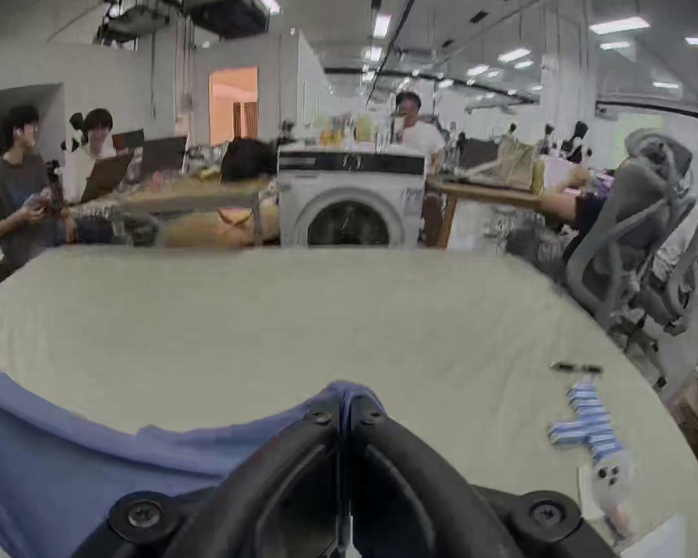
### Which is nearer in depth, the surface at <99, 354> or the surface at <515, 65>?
The surface at <99, 354> is in front.

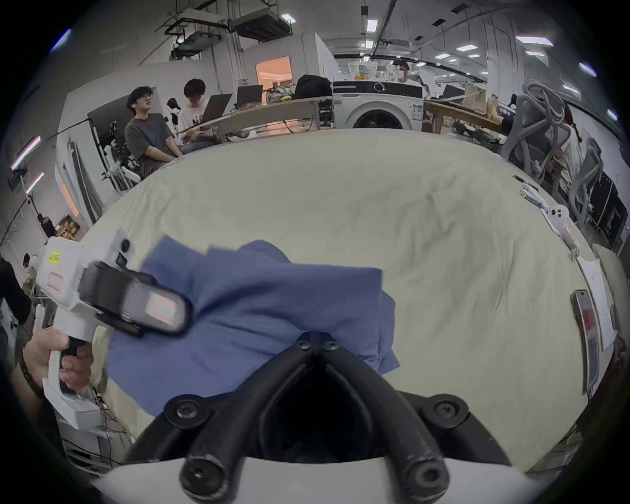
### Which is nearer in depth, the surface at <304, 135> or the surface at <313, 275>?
The surface at <313, 275> is in front.

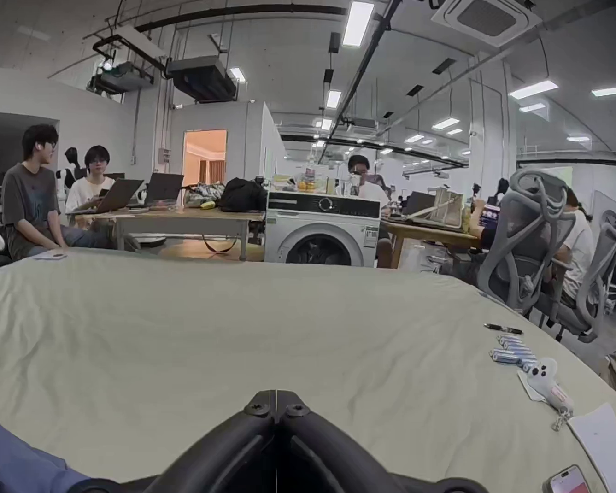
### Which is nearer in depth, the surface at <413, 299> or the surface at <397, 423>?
The surface at <397, 423> is in front.

